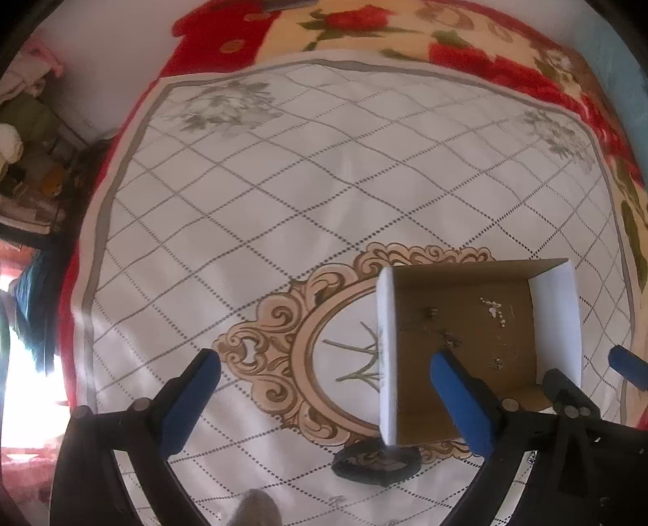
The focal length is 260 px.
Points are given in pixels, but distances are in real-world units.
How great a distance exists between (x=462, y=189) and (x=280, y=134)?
0.220m

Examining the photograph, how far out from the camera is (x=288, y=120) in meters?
0.282

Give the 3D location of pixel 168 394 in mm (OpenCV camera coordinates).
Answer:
(-54, 45, 67)

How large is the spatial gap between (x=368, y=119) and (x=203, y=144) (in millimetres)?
211

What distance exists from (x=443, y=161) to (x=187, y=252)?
0.986 ft

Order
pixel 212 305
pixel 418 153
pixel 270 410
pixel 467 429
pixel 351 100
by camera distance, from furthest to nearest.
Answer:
pixel 351 100 → pixel 418 153 → pixel 212 305 → pixel 270 410 → pixel 467 429

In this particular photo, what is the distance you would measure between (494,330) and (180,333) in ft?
1.012

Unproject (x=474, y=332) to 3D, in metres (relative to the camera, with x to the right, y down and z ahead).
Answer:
(0.141, 0.063, 0.200)

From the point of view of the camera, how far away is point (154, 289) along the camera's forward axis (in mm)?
229

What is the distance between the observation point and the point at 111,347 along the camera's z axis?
0.208m

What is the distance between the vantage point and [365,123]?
0.275 meters

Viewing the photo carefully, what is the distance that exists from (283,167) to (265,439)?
0.912ft

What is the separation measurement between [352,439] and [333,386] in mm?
55

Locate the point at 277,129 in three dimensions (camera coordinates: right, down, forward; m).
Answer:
(-0.056, -0.166, 0.279)

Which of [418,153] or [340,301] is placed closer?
[340,301]

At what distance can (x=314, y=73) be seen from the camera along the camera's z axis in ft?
1.001

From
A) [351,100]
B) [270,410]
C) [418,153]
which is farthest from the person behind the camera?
[351,100]

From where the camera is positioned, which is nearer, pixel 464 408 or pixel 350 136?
pixel 464 408

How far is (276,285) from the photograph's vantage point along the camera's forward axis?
0.755 feet

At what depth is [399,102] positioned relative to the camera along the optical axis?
0.282m

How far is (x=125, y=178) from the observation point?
260 millimetres

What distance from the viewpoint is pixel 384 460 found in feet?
0.571

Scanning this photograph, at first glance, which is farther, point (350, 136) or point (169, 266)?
point (350, 136)
